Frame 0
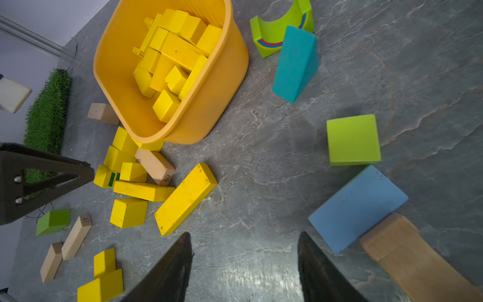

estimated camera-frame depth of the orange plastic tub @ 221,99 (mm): 187
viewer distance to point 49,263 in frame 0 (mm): 322
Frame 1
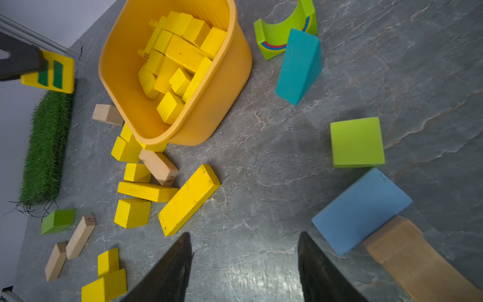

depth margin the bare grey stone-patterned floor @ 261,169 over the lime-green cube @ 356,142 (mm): 61
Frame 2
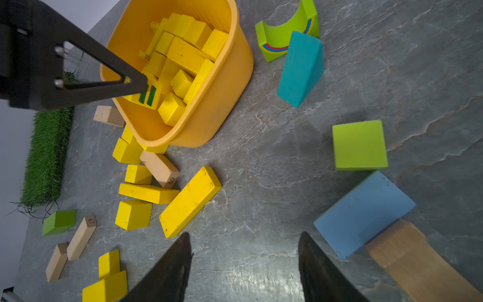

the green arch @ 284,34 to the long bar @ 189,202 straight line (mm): 203
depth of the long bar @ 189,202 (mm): 197
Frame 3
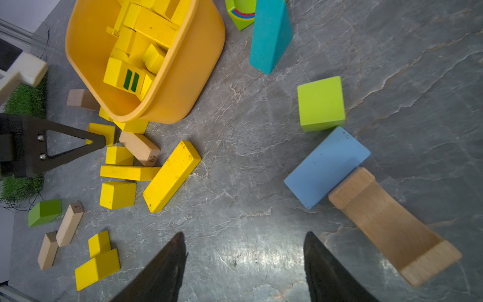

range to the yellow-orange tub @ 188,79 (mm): 176
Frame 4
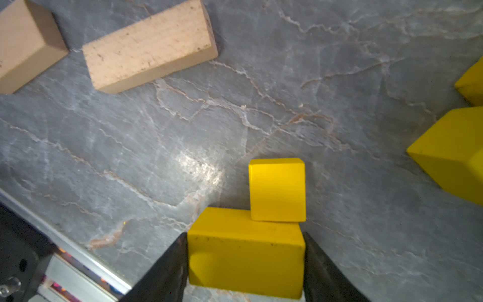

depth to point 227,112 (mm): 104
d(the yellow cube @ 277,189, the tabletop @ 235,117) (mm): 46
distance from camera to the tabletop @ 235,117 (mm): 104
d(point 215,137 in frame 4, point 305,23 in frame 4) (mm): 79
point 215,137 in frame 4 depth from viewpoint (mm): 107
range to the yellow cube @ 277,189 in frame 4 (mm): 90
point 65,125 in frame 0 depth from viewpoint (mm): 451
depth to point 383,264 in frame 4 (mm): 101
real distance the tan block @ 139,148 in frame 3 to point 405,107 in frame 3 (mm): 283
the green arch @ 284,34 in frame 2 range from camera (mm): 182
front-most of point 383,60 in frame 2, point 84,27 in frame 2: point 383,60 in frame 2
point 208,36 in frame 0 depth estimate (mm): 201
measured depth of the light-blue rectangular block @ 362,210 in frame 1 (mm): 121
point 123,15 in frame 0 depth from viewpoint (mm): 242
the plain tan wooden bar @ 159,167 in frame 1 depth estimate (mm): 233
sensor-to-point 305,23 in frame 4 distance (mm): 94
